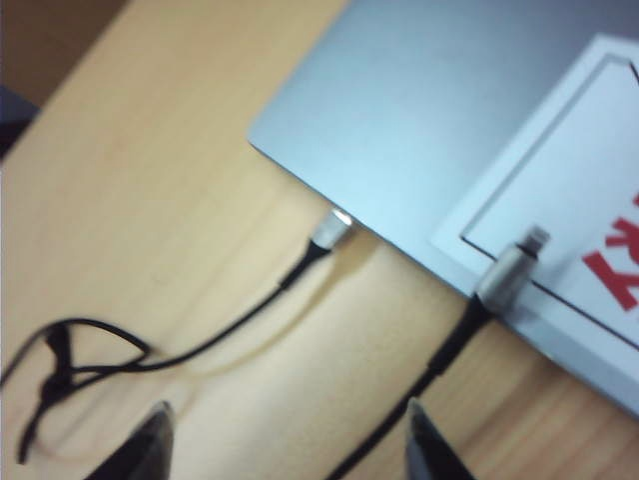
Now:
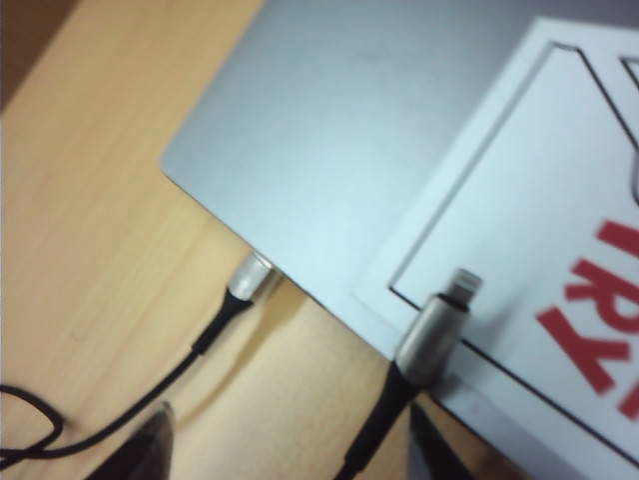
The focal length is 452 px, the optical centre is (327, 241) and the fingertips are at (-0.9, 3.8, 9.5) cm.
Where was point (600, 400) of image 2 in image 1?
[627, 315]
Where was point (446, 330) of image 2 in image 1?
[519, 271]
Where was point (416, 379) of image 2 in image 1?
[494, 308]
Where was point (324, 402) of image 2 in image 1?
[391, 329]
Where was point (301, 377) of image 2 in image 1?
[370, 310]
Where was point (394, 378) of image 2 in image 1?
[475, 307]
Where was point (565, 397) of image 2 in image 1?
[603, 315]
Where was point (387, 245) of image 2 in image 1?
[460, 205]
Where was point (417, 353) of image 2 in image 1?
[496, 287]
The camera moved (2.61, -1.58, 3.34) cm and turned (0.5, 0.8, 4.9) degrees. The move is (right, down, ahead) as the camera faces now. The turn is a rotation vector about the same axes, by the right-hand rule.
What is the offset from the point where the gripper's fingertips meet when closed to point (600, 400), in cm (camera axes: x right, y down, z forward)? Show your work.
Same point in image 1: (627, 315)
Lens distortion: small
Corrected for the turn = (627, 315) rotated by (-0.5, -0.8, -4.9) degrees = (624, 293)
Shift in y = 293 − 400 = -107 px
Pixels from centre = 293 − 241 = 52 px
Depth = (focal length × move down − pixels from centre × move ahead) ÷ shift = (452 × (-1.58) − 52 × 3.34) ÷ (-107) = (-714.16 − 173.68) ÷ (-107) = -887.84 ÷ (-107) = 8.3 cm
Right of the camera = (x − centre x) × depth ÷ focal length = (600 − 327) × 8.3 ÷ 452 = 5.0 cm
Down from the camera = (y − centre y) × depth ÷ focal length = (400 − 241) × 8.3 ÷ 452 = 2.9 cm
Offset = (right, down, depth) − fingertips = (5.0, 2.9, 8.3) − (-0.9, 3.8, 9.5) = (5.9, -0.9, -1.2) cm
Between the fingers? no
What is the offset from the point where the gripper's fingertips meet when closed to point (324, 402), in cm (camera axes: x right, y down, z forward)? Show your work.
Same point in image 1: (391, 329)
Lens distortion: small
Corrected for the turn = (391, 329) rotated by (-0.5, -0.8, -4.9) degrees = (392, 327)
Shift in y = 327 − 402 = -75 px
Pixels from centre = 327 − 241 = 86 px
Depth = (focal length × move down − pixels from centre × move ahead) ÷ shift = (452 × (-1.58) − 86 × 3.34) ÷ (-75) = (-714.16 − 287.24) ÷ (-75) = -1001.4 ÷ (-75) = 13.4 cm
Right of the camera = (x − centre x) × depth ÷ focal length = (324 − 327) × 13.4 ÷ 452 = -0.1 cm
Down from the camera = (y − centre y) × depth ÷ focal length = (402 − 241) × 13.4 ÷ 452 = 4.8 cm
Offset = (right, down, depth) − fingertips = (-0.1, 4.8, 13.4) − (-0.9, 3.8, 9.5) = (0.8, 1.0, 3.9) cm
Between the fingers? no
